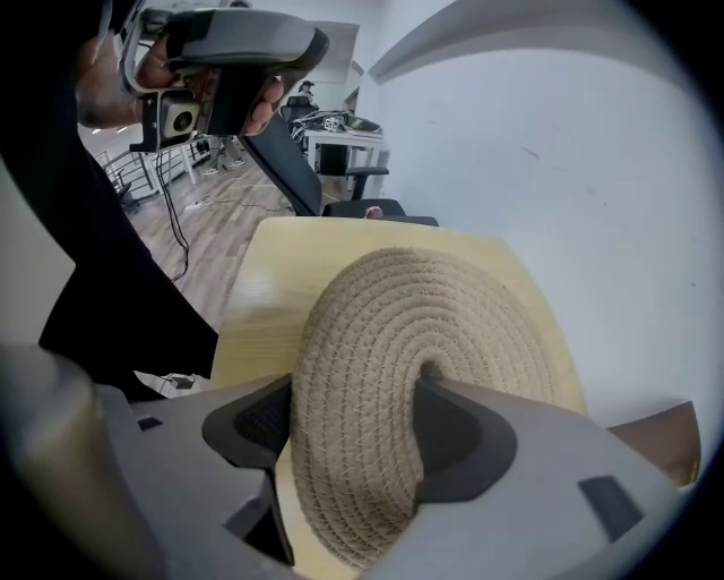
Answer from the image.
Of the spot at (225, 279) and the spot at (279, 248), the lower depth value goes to the spot at (279, 248).
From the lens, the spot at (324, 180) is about 78 inches away.
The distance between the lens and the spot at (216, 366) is 6 inches.
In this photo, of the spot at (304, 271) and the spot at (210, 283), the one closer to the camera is the spot at (304, 271).
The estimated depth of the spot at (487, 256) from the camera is 13 inches.
